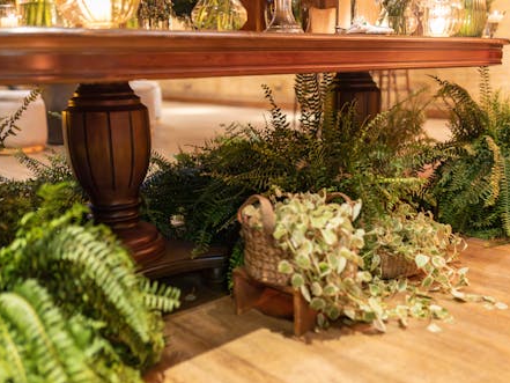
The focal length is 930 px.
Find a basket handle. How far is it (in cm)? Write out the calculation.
Position in the image: (264, 210)
Opposite edges: (245, 200), (274, 225)
Apparent size = sqrt((274 - 245)**2 + (225 - 200)**2) = 38 px
Actual size ~ 9.7 cm
Distance = focal length * actual size / apparent size = 930 * 9.7 / 38 = 237.4 cm
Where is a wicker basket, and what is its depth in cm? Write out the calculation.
Position in the image: (267, 245)
Opposite edges: (238, 221), (352, 275)
Apparent size = sqrt((352 - 238)**2 + (275 - 221)**2) = 126 px
Actual size ~ 32.8 cm
Distance = focal length * actual size / apparent size = 930 * 32.8 / 126 = 242.1 cm
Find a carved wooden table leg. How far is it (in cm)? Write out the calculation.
Position in the image: (112, 161)
Opposite edges: (94, 85), (142, 265)
Apparent size = sqrt((142 - 94)**2 + (265 - 85)**2) = 186 px
Actual size ~ 51.1 cm
Distance = focal length * actual size / apparent size = 930 * 51.1 / 186 = 255.5 cm
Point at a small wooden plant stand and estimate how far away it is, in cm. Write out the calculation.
Position in the image: (272, 301)
Opposite edges: (234, 282), (315, 321)
Apparent size = sqrt((315 - 234)**2 + (321 - 282)**2) = 90 px
Actual size ~ 24.2 cm
Distance = focal length * actual size / apparent size = 930 * 24.2 / 90 = 250.1 cm
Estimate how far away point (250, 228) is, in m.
2.452
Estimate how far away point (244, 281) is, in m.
2.522
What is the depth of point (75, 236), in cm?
203.2
